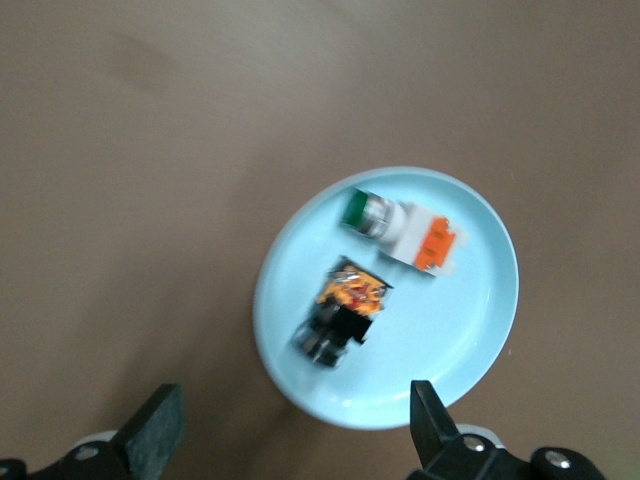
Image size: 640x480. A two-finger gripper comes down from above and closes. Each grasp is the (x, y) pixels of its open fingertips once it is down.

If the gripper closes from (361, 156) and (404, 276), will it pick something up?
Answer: Yes

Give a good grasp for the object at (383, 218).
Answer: [[366, 160], [397, 287]]

